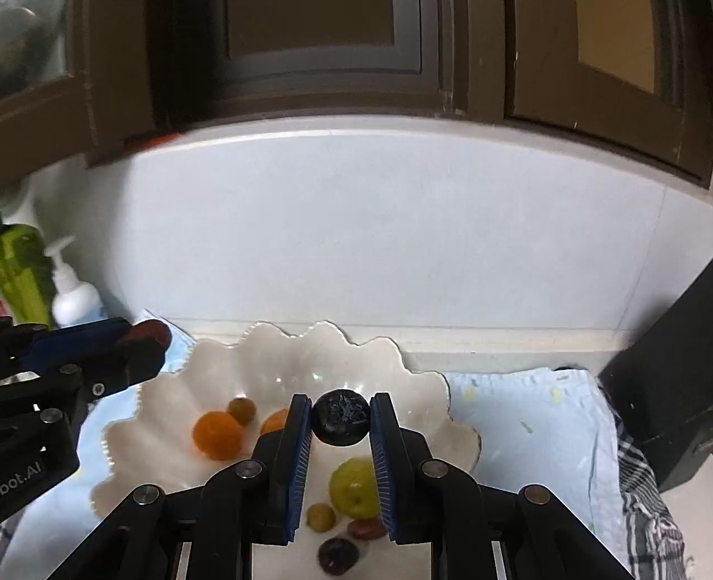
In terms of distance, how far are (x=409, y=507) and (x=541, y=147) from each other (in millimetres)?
287

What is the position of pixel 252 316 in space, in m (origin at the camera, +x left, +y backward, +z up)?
(0.107, -0.342, -0.026)

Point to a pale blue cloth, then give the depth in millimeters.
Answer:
(531, 429), 281 millimeters

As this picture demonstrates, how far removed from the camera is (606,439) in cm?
24.7

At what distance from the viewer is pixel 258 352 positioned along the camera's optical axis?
0.320m

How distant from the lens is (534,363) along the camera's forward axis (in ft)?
1.110

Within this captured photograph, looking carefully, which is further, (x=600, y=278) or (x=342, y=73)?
(x=342, y=73)

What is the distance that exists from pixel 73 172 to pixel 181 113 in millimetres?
154

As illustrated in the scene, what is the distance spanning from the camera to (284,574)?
0.579 ft

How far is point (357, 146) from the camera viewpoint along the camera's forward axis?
25.0cm

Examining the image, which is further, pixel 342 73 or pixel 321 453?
pixel 342 73

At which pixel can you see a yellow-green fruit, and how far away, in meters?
(355, 488), 0.207 meters

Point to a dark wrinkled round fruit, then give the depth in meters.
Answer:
(341, 418), 0.114 meters

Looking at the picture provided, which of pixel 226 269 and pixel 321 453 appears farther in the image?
pixel 226 269

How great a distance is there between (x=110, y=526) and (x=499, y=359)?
358mm

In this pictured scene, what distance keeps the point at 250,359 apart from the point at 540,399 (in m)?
0.294

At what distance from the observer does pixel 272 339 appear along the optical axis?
325mm

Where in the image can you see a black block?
(698, 373)

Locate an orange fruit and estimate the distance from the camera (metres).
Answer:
(218,435), 0.250 metres

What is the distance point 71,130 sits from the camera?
0.615 ft

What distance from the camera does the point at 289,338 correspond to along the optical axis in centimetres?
32.8

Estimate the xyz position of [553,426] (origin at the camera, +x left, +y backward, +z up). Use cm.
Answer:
(-19.5, -27.8, -12.9)
